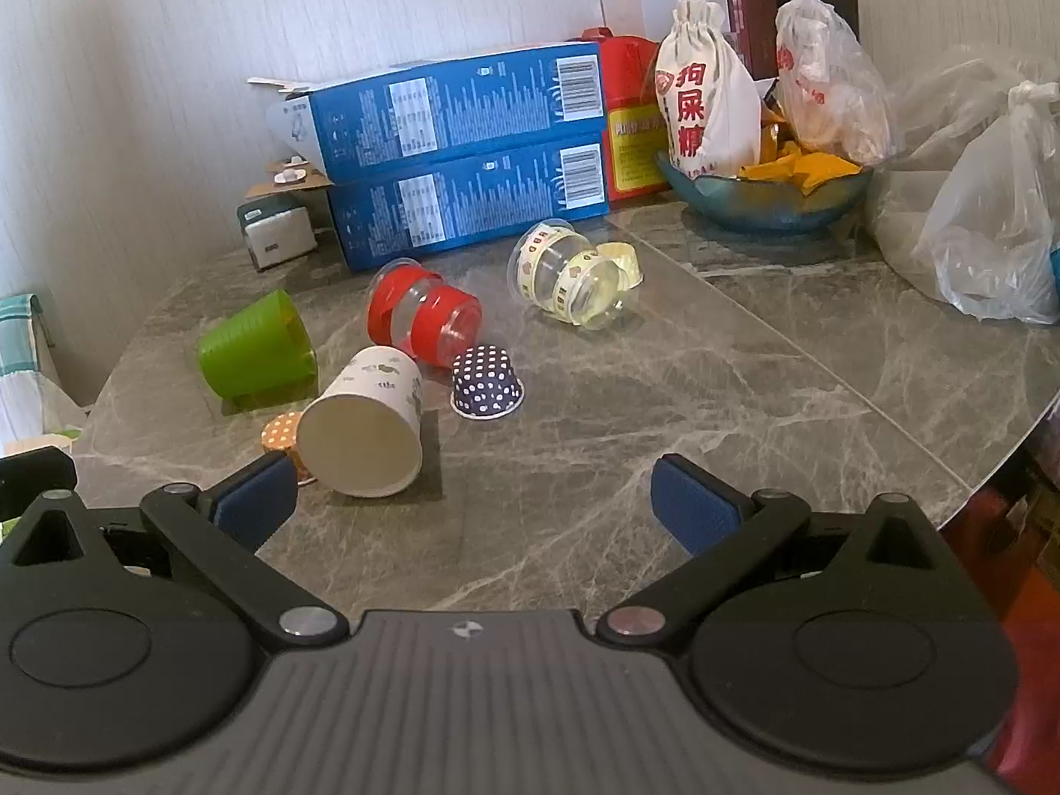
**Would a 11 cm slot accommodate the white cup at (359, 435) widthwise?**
Yep.

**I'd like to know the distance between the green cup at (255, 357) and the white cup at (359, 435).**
The vector from the green cup at (255, 357) to the white cup at (359, 435) has a length of 15.5 cm.

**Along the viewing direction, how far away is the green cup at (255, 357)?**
The green cup at (255, 357) appears at a camera distance of 40.0 cm.

